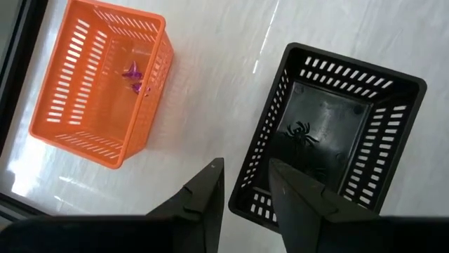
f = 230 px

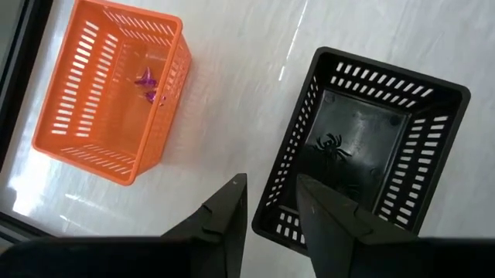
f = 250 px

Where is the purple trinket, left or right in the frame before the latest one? Left.
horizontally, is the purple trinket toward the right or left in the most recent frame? Left.
